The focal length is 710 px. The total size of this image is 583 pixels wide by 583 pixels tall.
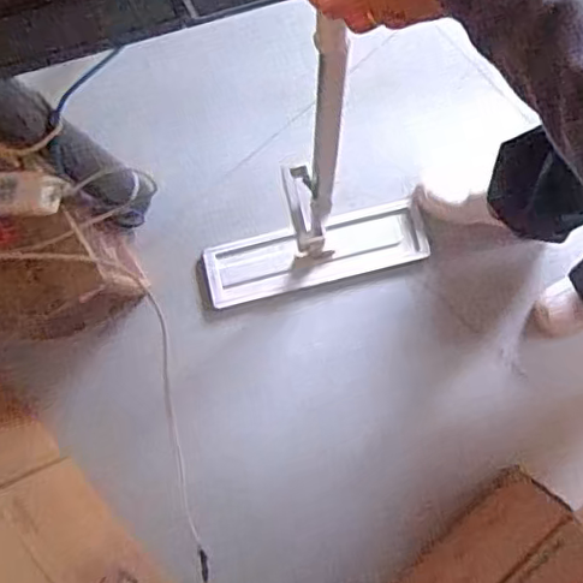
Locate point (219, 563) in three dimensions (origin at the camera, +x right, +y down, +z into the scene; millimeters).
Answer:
(-111, 423, 1206)

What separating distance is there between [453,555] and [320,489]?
27.8 cm

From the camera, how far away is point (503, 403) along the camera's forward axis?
122.9cm

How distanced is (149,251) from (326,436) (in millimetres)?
438

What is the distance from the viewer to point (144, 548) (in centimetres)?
117.4

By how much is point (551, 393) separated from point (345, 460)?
0.366 m

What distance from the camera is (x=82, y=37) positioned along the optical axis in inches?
22.77

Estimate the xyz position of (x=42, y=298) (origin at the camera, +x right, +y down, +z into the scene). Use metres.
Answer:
(-0.347, 0.006, 1.030)

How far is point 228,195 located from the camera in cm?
125.8

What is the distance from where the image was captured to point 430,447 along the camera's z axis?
125.1 centimetres

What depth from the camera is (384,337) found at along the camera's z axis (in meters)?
1.253

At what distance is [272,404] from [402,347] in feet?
0.795

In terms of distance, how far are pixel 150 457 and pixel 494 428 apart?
1.877ft

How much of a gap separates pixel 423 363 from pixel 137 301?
500mm

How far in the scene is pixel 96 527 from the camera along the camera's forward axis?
1.145m

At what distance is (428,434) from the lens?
1.251m

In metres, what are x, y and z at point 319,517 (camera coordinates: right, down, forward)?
(0.049, 0.368, 1.242)

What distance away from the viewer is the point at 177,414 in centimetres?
122.1
